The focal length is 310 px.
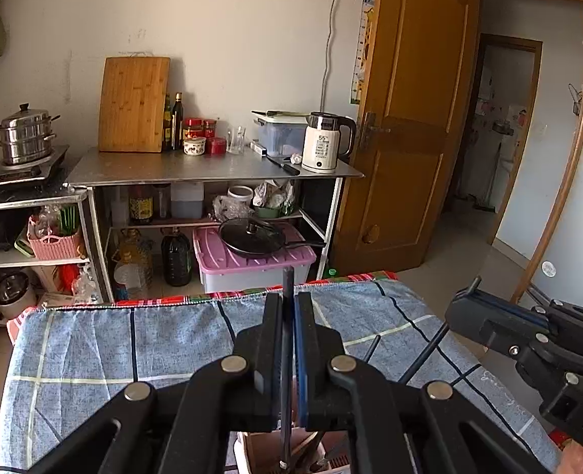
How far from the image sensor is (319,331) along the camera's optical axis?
0.098m

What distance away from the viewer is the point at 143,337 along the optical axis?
44.0cm

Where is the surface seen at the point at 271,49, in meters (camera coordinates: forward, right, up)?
(1.330, -0.095, 0.911)

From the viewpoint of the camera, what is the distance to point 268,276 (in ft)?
4.475

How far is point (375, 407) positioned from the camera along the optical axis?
6.5cm

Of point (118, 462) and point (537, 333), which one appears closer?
point (118, 462)

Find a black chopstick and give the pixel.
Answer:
[287,380]

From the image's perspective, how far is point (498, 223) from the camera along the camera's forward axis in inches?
99.69

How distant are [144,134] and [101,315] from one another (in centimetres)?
102.9

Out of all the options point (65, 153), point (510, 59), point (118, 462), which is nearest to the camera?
point (118, 462)

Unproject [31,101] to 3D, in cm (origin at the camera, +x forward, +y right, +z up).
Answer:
(96.1, -120.3, 60.9)

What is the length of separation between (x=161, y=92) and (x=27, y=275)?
105.1 centimetres

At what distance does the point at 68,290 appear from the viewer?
3.954 feet

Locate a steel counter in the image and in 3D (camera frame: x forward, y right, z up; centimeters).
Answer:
(215, 172), at (113.7, -28.8, 24.2)

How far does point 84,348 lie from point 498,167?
4.316m

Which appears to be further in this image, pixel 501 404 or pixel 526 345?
pixel 501 404

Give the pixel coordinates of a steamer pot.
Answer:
[27, 139]

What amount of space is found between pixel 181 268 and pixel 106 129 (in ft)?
2.596

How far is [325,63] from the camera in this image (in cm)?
146.8

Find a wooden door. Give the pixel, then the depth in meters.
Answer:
(407,116), 1.412 meters

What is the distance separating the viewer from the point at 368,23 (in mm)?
1419
